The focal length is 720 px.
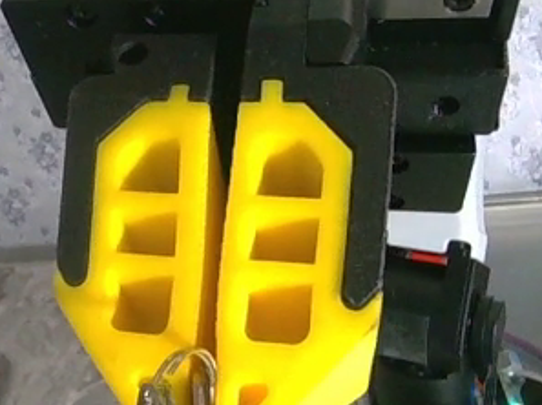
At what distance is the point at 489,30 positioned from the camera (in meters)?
0.15

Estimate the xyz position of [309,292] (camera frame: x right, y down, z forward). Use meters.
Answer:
(0.006, 0.014, 0.116)

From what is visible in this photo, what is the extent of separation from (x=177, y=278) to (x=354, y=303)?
0.093ft

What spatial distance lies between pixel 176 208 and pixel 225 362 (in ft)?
0.09

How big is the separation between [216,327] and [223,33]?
0.179 feet

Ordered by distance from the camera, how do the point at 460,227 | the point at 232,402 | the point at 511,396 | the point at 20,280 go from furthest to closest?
the point at 20,280
the point at 511,396
the point at 460,227
the point at 232,402

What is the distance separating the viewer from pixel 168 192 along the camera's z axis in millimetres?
130

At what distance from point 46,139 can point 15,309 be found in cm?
20.0

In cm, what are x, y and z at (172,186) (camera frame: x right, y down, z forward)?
(-1.8, -0.3, 12.9)

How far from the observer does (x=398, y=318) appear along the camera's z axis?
1.410 ft

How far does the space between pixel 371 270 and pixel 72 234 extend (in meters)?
0.05

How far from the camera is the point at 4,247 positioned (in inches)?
33.08

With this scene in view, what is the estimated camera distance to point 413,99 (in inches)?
6.03

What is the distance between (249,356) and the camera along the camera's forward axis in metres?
0.11

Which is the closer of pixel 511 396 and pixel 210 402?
pixel 210 402

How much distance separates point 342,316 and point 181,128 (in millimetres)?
41

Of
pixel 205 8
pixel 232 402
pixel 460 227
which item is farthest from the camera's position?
pixel 460 227

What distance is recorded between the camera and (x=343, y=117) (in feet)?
0.40

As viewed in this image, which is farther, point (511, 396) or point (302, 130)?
point (511, 396)

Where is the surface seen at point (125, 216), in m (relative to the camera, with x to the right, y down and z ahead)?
(-0.025, 0.002, 0.122)

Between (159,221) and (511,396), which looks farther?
(511,396)

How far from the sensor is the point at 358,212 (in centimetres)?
11.7

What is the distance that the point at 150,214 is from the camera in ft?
0.40
